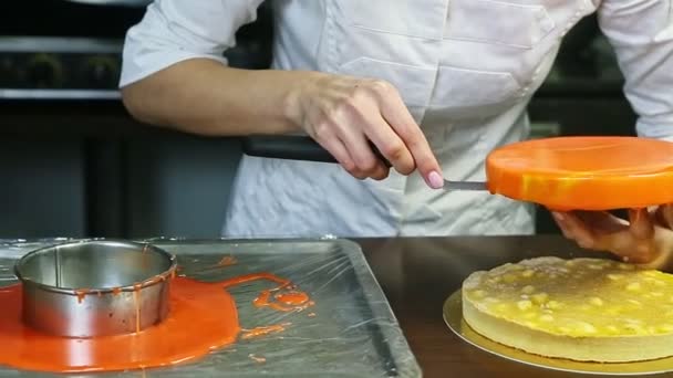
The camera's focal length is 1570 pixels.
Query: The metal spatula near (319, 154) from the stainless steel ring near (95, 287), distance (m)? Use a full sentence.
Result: The distance of the metal spatula near (319, 154) from the stainless steel ring near (95, 287) is about 0.29 metres.
